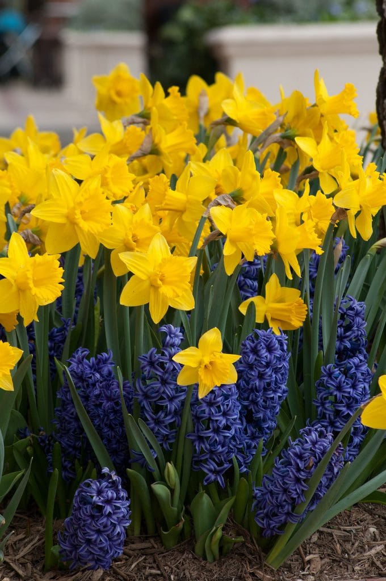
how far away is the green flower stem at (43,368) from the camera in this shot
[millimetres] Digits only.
1259
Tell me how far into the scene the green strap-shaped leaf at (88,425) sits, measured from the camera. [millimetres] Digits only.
1184
